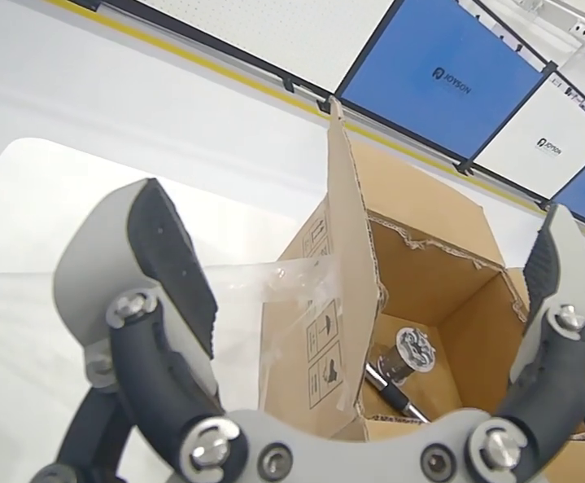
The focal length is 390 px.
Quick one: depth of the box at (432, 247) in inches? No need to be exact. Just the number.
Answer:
19
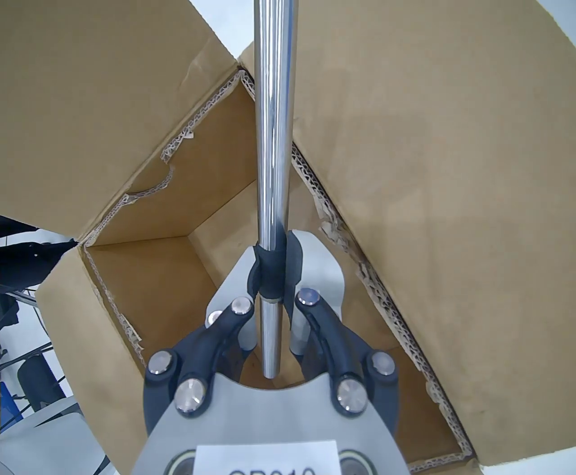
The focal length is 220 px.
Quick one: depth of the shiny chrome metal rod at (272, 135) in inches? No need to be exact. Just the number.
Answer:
4
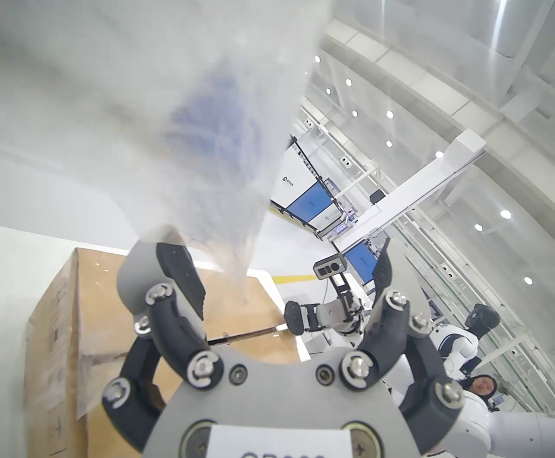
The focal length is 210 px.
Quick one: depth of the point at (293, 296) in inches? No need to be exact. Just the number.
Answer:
95
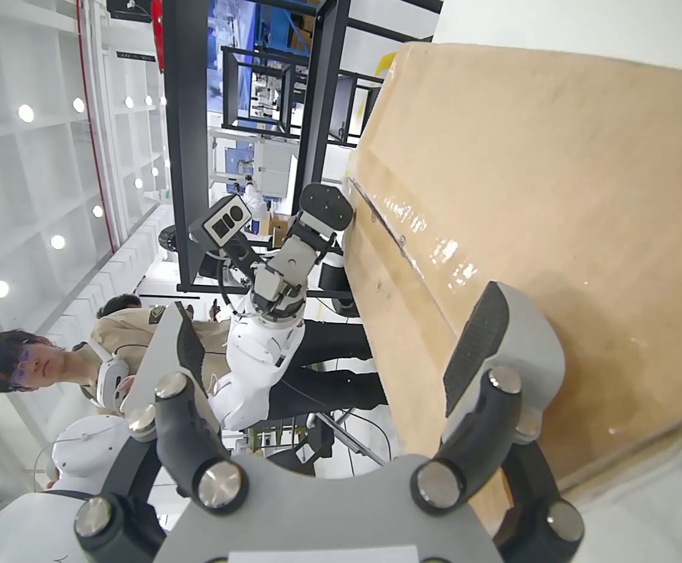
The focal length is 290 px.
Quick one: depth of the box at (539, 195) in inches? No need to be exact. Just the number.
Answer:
4
